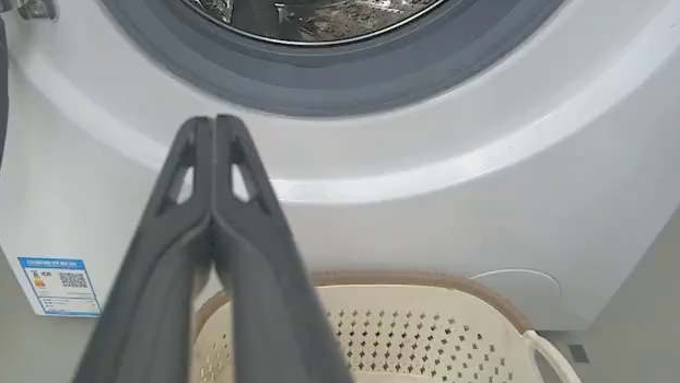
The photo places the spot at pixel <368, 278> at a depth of 53 centimeters.
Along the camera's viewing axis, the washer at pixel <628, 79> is 40 centimeters out.
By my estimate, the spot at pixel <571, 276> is 57 centimeters from the camera.
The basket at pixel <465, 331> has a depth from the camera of 56 centimeters.
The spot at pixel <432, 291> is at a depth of 54 centimeters.
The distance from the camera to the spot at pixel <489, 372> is 56 centimeters.
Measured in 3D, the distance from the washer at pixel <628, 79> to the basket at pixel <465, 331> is 27 centimeters.
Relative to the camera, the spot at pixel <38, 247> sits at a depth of 49 centimeters.
